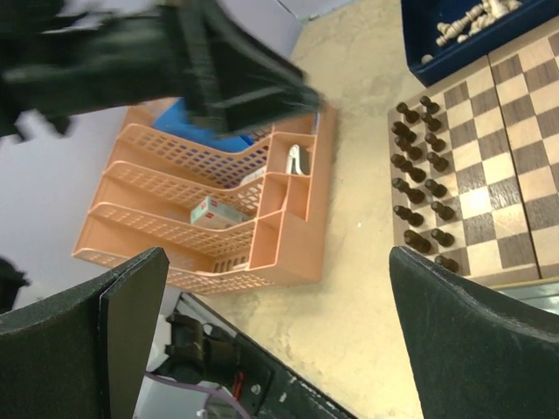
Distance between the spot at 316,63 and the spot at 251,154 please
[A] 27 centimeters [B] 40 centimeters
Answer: [A]
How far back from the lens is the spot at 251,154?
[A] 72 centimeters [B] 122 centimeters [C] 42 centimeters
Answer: [A]
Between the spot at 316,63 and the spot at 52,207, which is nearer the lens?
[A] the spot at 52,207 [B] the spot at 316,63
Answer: [A]
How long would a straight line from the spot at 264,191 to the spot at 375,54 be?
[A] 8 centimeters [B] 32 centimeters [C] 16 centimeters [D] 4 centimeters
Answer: [B]
